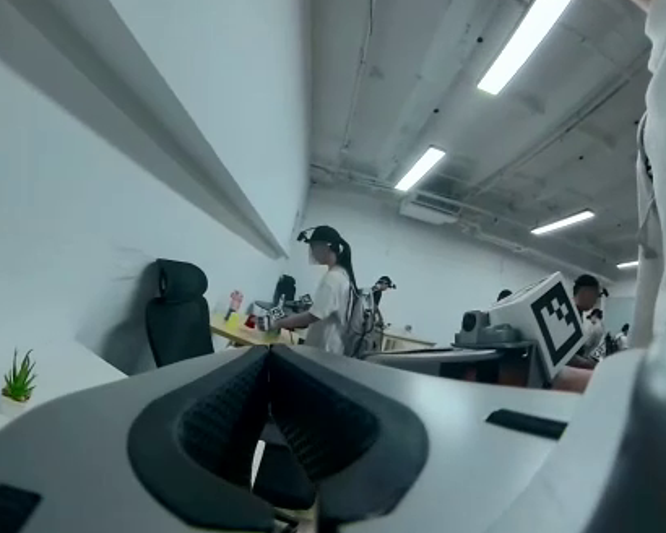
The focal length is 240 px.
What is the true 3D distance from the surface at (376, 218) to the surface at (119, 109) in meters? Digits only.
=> 4.10
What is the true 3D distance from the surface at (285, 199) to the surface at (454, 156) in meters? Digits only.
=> 2.26
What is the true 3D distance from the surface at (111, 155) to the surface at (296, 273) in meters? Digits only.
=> 3.67
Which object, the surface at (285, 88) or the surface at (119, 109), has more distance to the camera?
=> surface at (285, 88)
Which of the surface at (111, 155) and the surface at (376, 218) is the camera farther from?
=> surface at (376, 218)
